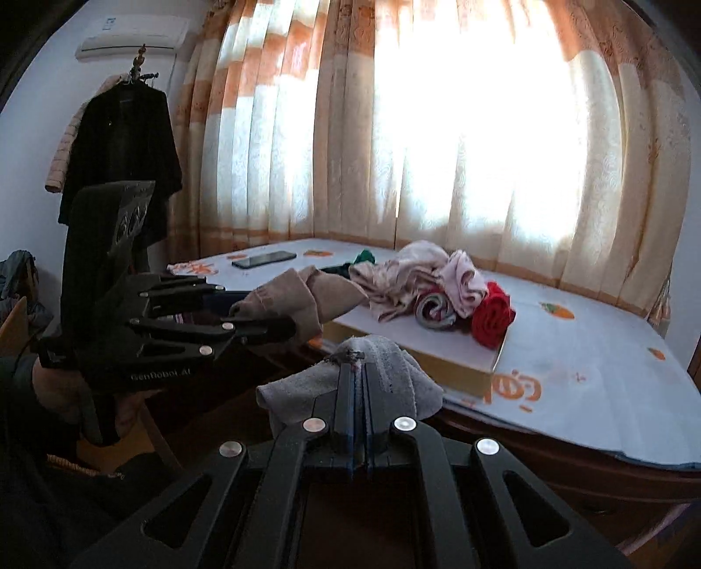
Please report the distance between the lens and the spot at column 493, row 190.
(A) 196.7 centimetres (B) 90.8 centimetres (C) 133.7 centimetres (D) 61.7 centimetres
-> (D)
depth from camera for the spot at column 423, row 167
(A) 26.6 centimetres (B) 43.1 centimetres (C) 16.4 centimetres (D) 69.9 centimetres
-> (D)
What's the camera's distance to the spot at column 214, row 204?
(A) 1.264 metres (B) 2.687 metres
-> (A)
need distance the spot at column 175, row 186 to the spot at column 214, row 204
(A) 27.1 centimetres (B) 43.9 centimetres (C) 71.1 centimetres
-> (A)
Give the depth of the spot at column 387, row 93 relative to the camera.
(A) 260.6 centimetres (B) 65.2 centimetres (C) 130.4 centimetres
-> (B)
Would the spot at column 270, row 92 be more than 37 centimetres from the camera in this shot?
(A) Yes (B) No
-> (A)
